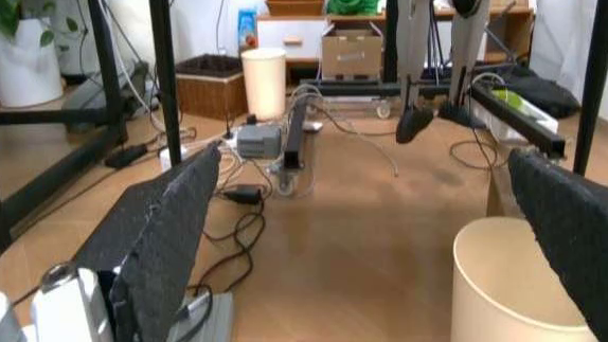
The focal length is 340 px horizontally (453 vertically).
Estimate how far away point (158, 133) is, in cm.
179.7
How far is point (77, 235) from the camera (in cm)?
109.3
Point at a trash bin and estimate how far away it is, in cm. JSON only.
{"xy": [263, 64], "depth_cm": 181.8}
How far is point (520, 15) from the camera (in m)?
2.261
